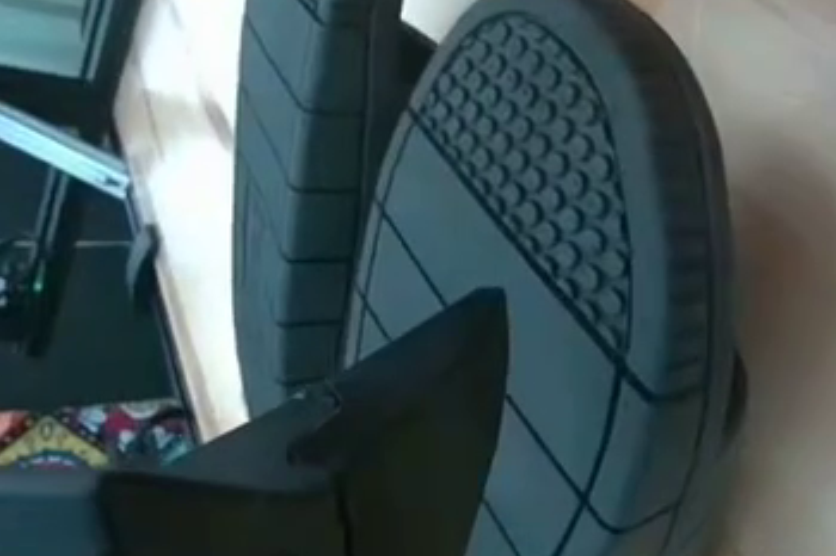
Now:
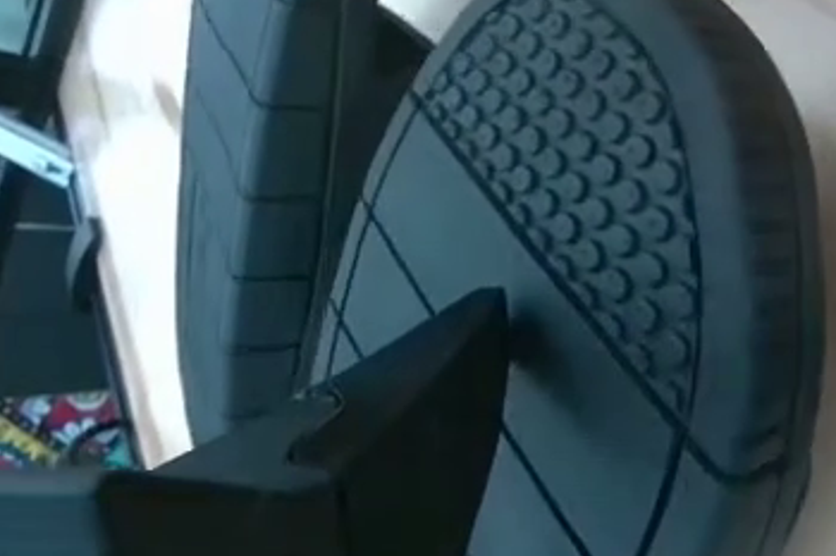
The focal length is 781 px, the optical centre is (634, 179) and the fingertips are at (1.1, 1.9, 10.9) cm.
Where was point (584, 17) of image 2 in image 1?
[536, 41]
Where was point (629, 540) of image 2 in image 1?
[588, 454]
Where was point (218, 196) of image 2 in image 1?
[270, 192]
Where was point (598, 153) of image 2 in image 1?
[551, 151]
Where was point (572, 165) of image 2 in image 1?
[532, 162]
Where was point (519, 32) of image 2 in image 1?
[488, 55]
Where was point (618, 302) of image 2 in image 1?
[571, 269]
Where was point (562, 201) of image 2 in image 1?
[527, 191]
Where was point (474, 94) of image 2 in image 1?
[456, 107]
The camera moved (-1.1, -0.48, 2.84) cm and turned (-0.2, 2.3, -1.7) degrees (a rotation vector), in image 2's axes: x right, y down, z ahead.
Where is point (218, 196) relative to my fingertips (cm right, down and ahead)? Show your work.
Same point in image 1: (270, 192)
Lens distortion: small
Without the rotation = (270, 192) rotated by (0.2, -2.3, 1.7) degrees = (231, 178)
Shift in y = 178 - 196 = -18 px
Pixels from centre = 178 - 179 = -1 px
Depth = (focal length * move down - pixels from centre * move ahead) / shift = (781 * (-0.48) - (-1) * 2.84) / (-18) = (-374.88 - (-2.84)) / (-18) = -372.04 / (-18) = 20.7 cm
Right of the camera = (x - centre x) * depth / focal length = (218 - 634) * 20.7 / 781 = -11.0 cm
Down from the camera = (y - centre y) * depth / focal length = (196 - 179) * 20.7 / 781 = 0.5 cm
From the fingertips = (right, down, depth) - fingertips = (-11.0, 0.5, 20.7) - (1.1, 1.9, 10.9) = (-12.1, -1.4, 9.8) cm
Between the fingers? no
